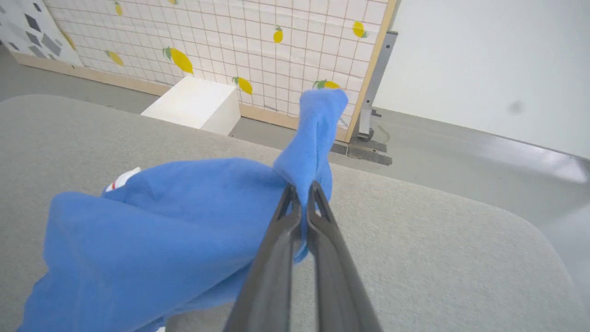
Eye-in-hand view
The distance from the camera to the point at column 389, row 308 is 23.0 centimetres.
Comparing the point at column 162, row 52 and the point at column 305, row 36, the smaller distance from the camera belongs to the point at column 305, row 36.
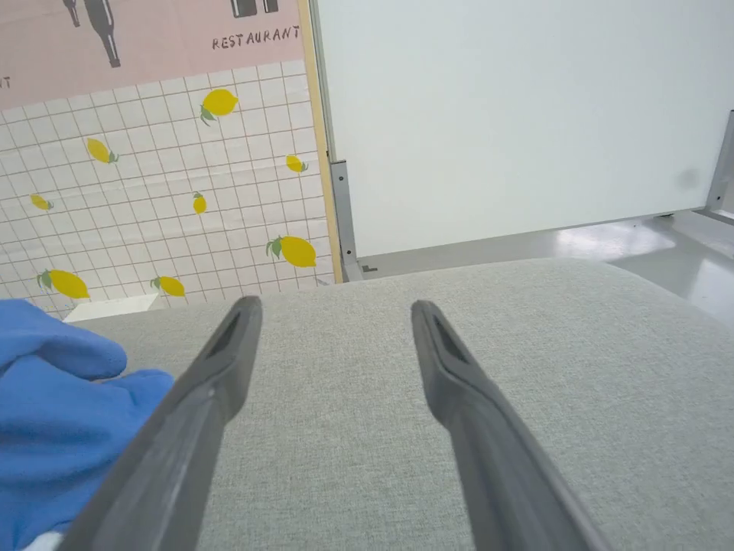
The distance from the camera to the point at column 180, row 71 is 71.3 centimetres.
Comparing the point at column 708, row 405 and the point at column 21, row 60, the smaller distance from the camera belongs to the point at column 708, row 405.
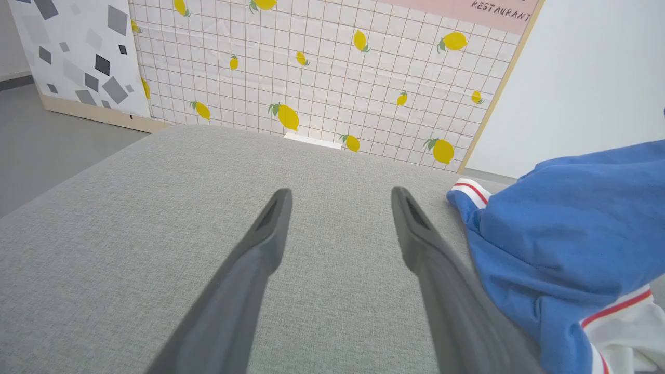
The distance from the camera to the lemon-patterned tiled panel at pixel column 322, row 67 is 85.3 centimetres.
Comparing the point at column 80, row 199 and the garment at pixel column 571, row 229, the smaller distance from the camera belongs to the garment at pixel column 571, row 229.
